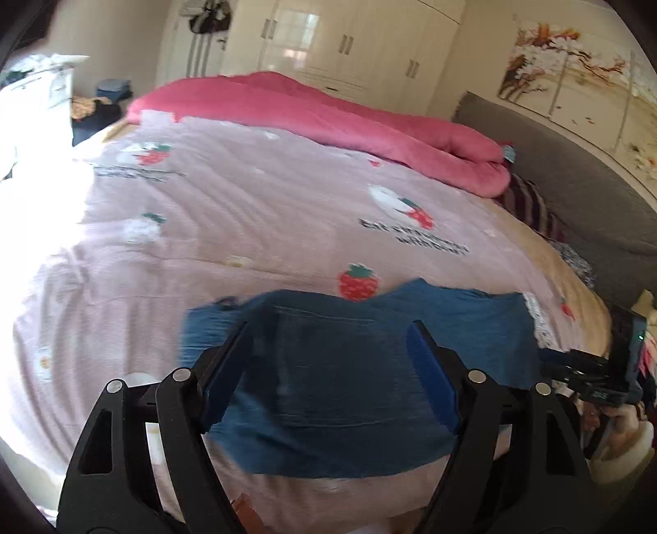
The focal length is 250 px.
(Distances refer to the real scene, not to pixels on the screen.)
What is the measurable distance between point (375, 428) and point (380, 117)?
1301 millimetres

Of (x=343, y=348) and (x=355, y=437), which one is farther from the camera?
(x=343, y=348)

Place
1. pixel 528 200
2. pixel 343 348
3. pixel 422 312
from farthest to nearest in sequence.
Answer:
1. pixel 528 200
2. pixel 422 312
3. pixel 343 348

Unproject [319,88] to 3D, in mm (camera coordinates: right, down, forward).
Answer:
(-89, -1828, 2205)

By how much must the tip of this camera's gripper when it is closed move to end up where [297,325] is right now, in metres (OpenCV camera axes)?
(-0.025, 0.016, 0.067)

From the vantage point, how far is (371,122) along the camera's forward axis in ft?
2.362

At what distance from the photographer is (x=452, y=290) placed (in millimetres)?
320

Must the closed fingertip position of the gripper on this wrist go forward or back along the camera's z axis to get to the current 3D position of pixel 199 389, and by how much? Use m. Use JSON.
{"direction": "back", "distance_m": 0.067}

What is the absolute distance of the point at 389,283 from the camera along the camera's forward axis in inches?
13.09

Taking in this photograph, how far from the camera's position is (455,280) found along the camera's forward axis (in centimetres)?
37.7

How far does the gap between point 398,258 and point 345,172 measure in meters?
0.275

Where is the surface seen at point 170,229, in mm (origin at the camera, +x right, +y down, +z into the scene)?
(-206, -42, 282)

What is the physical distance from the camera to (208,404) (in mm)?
61

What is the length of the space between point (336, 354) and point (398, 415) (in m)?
0.077

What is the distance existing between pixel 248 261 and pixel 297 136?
505mm

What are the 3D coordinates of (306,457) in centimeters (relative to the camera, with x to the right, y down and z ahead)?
(-1.4, 12.2, 12.3)

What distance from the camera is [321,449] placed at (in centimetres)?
12.9

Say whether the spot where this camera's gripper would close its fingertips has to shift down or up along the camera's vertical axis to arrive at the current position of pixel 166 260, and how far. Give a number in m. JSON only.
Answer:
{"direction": "up", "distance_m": 0.036}

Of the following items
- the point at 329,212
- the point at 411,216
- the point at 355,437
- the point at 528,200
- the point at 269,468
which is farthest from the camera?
the point at 528,200

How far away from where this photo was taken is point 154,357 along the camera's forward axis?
16.6 cm

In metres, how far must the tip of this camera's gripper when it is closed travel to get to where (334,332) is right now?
0.088

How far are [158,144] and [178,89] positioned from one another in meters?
0.372

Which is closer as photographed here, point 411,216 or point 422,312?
point 422,312

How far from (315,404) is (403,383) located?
0.097 m

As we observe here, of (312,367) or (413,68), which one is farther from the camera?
(413,68)

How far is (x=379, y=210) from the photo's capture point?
472 millimetres

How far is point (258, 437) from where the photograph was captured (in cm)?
12.1
